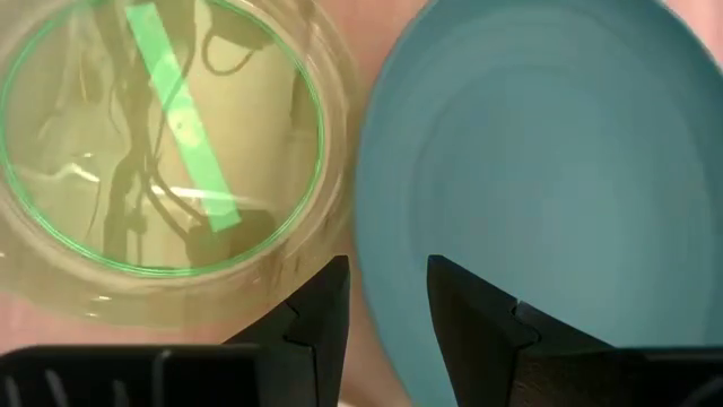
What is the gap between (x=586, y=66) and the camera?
0.678 feet

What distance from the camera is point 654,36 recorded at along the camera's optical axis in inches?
8.36

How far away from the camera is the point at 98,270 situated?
13.3 cm

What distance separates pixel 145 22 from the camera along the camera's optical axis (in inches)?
5.77

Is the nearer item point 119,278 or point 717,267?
point 119,278

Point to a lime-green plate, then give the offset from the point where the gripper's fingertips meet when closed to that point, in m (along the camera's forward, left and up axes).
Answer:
(158, 147), offset (0.034, 0.090, 0.041)

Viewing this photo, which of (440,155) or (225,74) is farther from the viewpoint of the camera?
(440,155)

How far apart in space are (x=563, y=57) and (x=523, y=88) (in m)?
0.034

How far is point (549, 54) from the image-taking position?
0.200 meters

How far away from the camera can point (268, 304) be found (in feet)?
0.495

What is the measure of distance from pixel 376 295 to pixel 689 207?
7.97 inches

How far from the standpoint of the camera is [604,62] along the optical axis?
209mm

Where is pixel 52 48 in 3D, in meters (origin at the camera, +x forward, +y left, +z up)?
(0.135, 0.115, 0.059)

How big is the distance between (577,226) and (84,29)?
0.246 meters

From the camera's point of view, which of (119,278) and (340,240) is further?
(340,240)

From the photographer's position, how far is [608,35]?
20.9 centimetres

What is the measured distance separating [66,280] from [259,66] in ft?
0.365

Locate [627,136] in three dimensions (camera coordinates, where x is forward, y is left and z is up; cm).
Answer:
(21.3, -15.7, 4.1)
